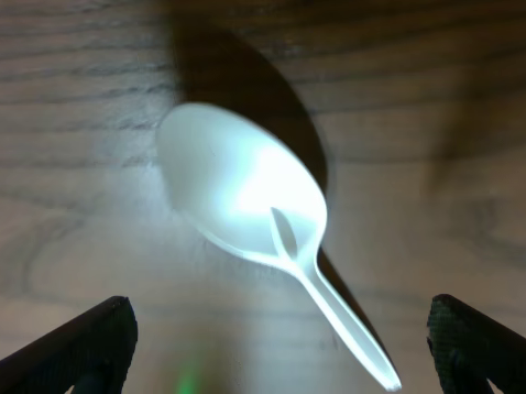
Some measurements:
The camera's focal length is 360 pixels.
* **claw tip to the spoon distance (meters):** 0.036
